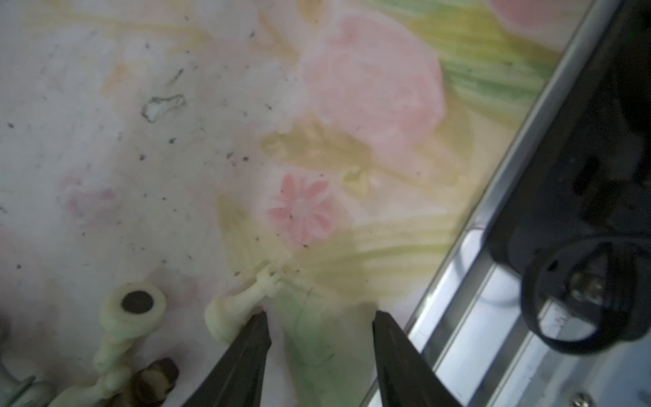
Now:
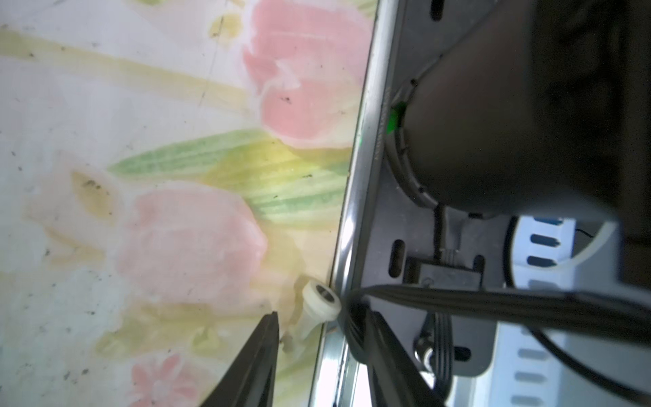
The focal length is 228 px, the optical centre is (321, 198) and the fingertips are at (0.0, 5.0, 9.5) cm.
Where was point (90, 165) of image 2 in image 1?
out of view
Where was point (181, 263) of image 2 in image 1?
[360, 96]
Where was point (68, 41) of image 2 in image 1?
out of view
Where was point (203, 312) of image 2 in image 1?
[363, 153]
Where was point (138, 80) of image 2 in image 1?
out of view
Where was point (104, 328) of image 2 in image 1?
[275, 127]
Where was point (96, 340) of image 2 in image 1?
[264, 134]
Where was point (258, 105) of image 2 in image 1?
out of view
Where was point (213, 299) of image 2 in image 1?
[377, 144]
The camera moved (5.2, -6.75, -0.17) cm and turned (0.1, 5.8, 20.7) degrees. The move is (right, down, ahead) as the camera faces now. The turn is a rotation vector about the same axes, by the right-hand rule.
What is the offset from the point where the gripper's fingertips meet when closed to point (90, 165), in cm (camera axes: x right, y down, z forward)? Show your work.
Match in image 1: out of view, so can't triangulate
Depth by eye ≈ 9.3 cm
Right of the camera = (x − centre x) × depth ÷ focal length = (90 − 321) × 9.3 ÷ 228 = -9.4 cm
Down from the camera = (y − centre y) × depth ÷ focal length = (165 − 198) × 9.3 ÷ 228 = -1.3 cm
From the fingertips = (right, down, depth) − fingertips = (-9.4, -1.3, 9.3) − (0.0, 5.0, 9.5) = (-9.4, -6.3, -0.2) cm
If I closed now, would that point be between the fingertips? no
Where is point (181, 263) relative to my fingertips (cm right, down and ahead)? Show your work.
Match in image 1: (360, 96)
Lens distortion: small
Without the rotation = (360, 96) rotated by (-0.1, -5.8, -20.7) degrees = (299, 94)
Shift in y = 94 − 263 = -169 px
Pixels from centre = 94 − 198 = -104 px
Depth = (focal length × move down − pixels from centre × move ahead) ÷ shift = (228 × (-6.75) − (-104) × (-0.17)) ÷ (-169) = (-1539 − 17.68) ÷ (-169) = -1556.68 ÷ (-169) = 9.2 cm
Right of the camera = (x − centre x) × depth ÷ focal length = (181 − 321) × 9.2 ÷ 228 = -5.6 cm
Down from the camera = (y − centre y) × depth ÷ focal length = (263 − 198) × 9.2 ÷ 228 = 2.6 cm
From the fingertips = (right, down, depth) − fingertips = (-5.6, 2.6, 9.2) − (0.0, 5.0, 9.5) = (-5.6, -2.4, -0.3) cm
If I closed now, would that point be between the fingertips? no
